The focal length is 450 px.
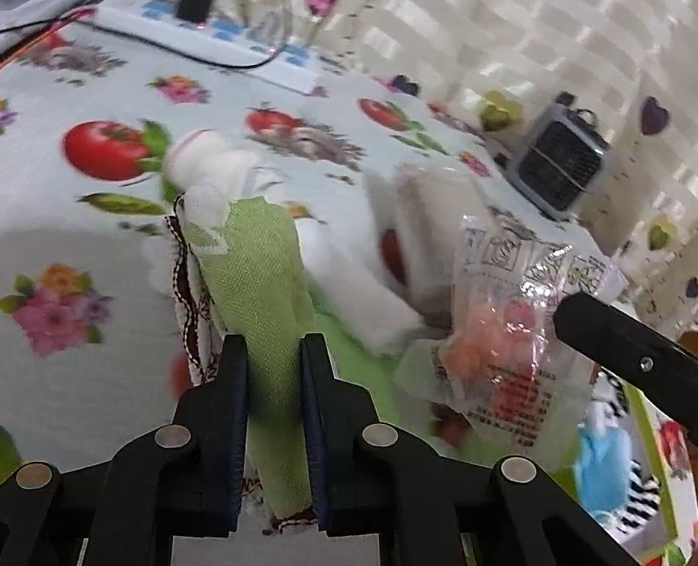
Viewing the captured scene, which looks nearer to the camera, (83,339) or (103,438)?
(103,438)

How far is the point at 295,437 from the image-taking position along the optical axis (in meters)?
0.11

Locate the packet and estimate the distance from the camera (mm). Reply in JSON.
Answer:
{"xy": [512, 321], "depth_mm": 153}

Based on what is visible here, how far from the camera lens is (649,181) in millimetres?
621

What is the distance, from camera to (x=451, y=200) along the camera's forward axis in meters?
0.32

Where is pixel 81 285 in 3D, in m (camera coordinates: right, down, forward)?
(-0.136, 0.004, 0.202)

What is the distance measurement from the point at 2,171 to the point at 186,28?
27.1 cm

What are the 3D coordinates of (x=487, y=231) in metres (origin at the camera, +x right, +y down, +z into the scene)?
(0.052, -0.018, 0.162)

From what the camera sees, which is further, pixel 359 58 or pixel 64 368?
pixel 359 58

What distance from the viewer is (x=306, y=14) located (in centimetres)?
51.6

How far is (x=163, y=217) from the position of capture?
0.26 m

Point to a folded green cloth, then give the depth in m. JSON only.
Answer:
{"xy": [263, 277], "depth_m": 0.125}

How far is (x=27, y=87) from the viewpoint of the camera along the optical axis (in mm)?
262

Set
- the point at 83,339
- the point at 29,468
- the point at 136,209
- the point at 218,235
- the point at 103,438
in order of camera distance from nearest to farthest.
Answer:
the point at 29,468
the point at 218,235
the point at 103,438
the point at 83,339
the point at 136,209

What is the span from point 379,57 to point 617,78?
0.40 m

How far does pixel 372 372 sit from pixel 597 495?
187mm

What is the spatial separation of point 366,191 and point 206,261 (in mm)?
281

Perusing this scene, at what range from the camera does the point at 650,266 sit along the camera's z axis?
790 millimetres

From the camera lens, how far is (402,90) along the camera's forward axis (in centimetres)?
61.1
